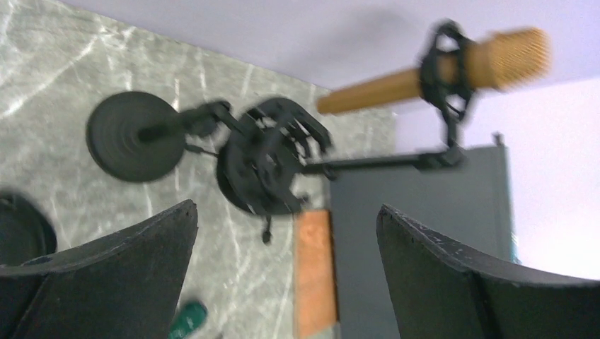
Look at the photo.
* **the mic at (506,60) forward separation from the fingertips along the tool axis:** 14.3 centimetres
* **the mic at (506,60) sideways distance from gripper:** Right: 17.1 centimetres
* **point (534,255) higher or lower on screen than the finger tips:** Lower
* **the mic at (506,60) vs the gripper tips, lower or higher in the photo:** Higher
